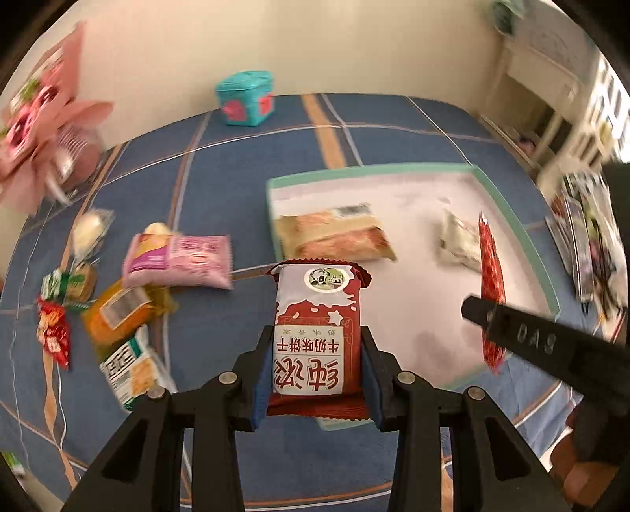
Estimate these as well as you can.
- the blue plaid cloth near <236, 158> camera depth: 29.7 cm
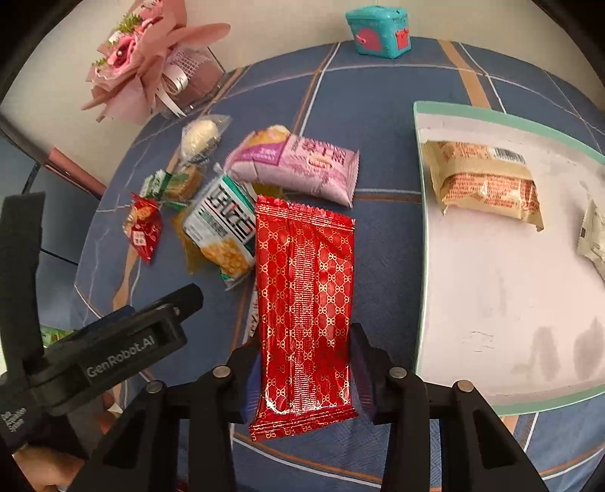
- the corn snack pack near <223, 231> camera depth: 15.3 cm
